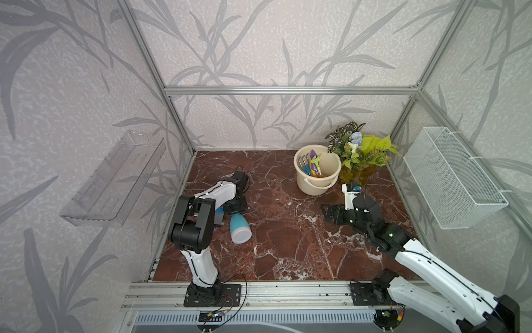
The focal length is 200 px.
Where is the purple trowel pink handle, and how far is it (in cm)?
(313, 154), 101.4 cm
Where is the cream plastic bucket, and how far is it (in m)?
(317, 167), 1.012 m
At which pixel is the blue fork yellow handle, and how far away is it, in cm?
(305, 168), 100.7 cm
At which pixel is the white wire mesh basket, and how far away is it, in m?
(460, 196), 0.621 m
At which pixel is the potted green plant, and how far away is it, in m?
(358, 152), 0.916 m
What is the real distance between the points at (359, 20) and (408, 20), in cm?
18.7
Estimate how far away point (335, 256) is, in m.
0.845
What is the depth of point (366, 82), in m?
0.962
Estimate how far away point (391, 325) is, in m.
0.698
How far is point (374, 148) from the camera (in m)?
0.968
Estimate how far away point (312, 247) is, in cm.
86.4
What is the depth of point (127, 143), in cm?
77.9
